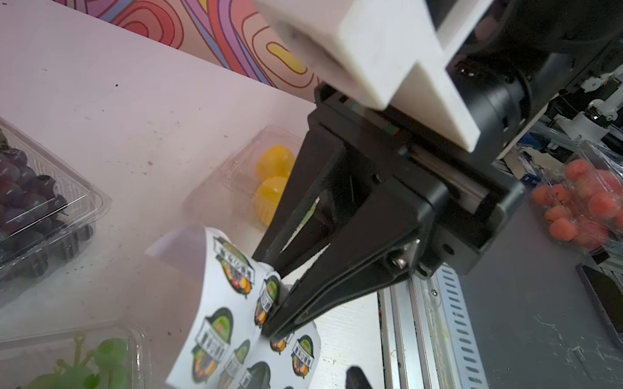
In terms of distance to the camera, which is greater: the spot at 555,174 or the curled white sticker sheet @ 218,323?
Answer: The spot at 555,174.
